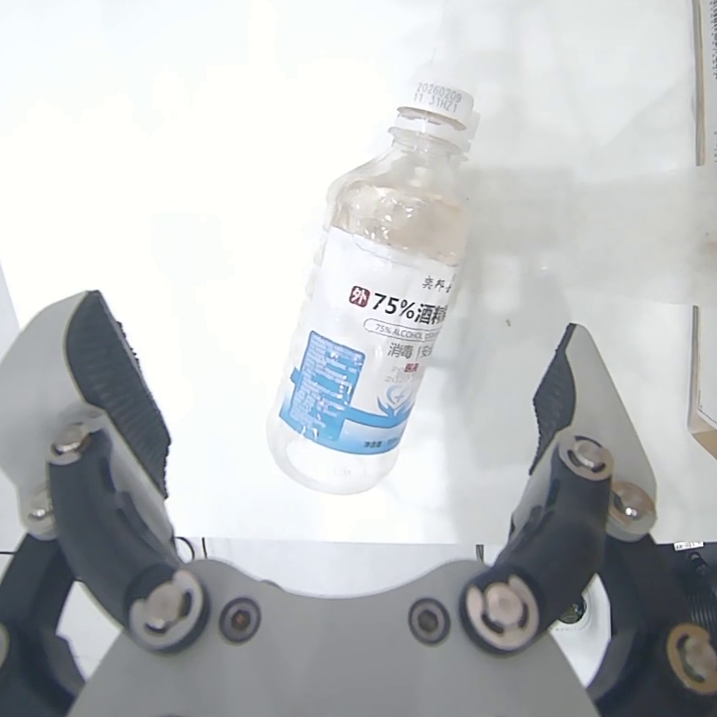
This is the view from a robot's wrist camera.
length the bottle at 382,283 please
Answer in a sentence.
The real-world length of the bottle at 382,283 comes to approximately 6.8 inches.

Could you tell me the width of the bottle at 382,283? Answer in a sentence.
The true width of the bottle at 382,283 is 2.2 inches.

